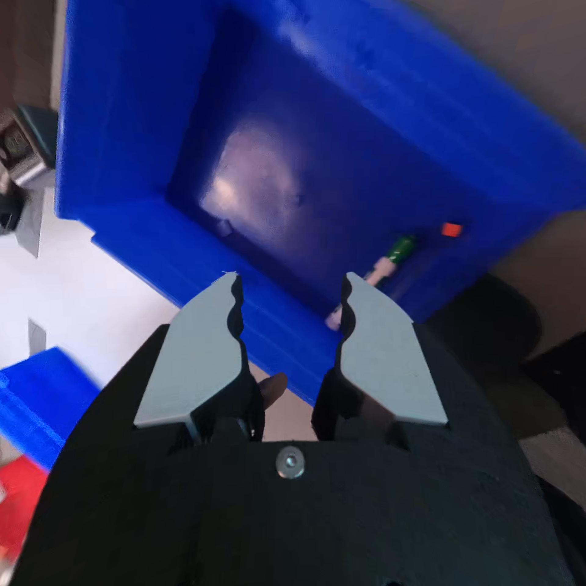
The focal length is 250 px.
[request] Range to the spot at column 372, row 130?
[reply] 20.1 cm
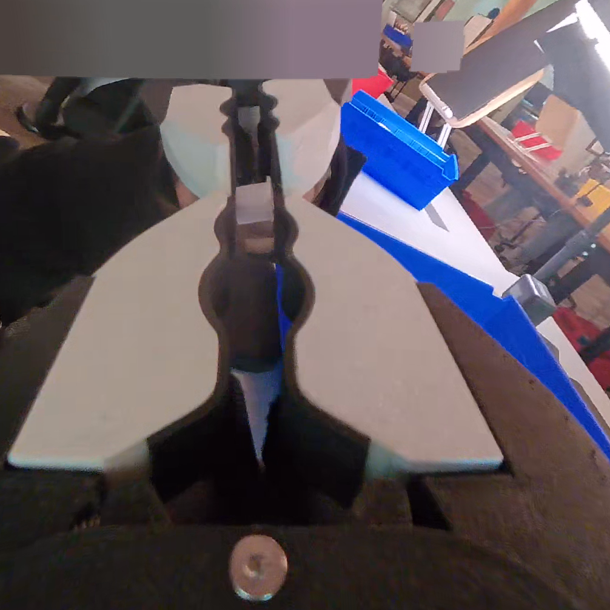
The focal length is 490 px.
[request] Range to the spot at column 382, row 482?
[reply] 6.8 cm
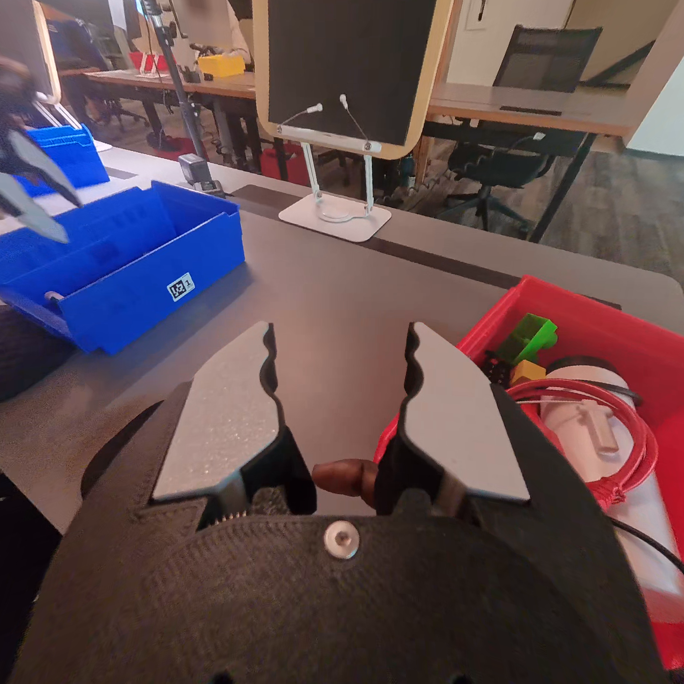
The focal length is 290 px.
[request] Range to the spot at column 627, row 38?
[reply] 386.7 cm
